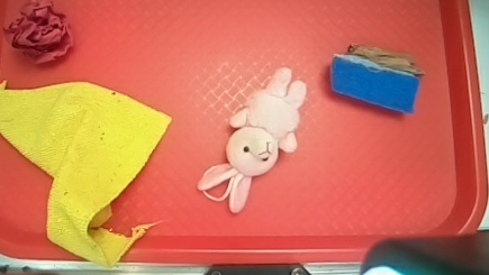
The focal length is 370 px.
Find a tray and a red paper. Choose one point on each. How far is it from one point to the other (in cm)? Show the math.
Tray: pixel (222, 235), depth ≈ 28.1 cm
Red paper: pixel (38, 30), depth ≈ 28.0 cm
Offset in the image plane ≈ 21.1 cm
Depth offset = 28.1 − 28.0 = 0.1 cm
Total distance = √(offset in the image plane² + depth offset²) = √(21.1² + 0.1²) = 21.1 cm
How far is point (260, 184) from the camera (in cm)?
28.6
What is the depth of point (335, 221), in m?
0.288
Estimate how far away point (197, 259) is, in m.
0.265
